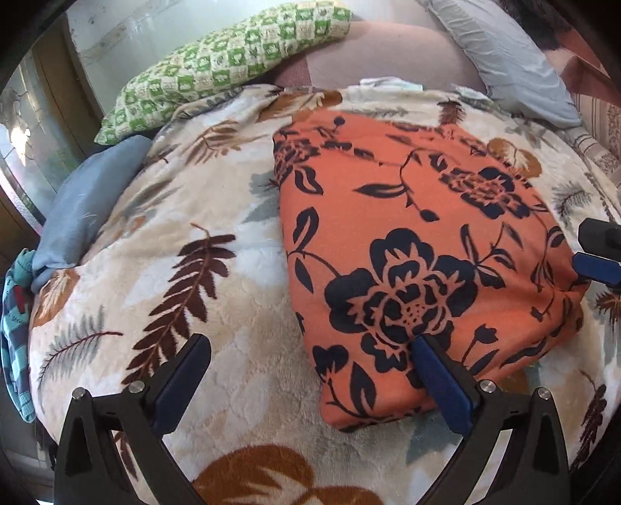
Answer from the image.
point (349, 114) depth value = 208 mm
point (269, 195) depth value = 235 mm
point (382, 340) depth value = 98 mm
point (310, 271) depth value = 116 mm
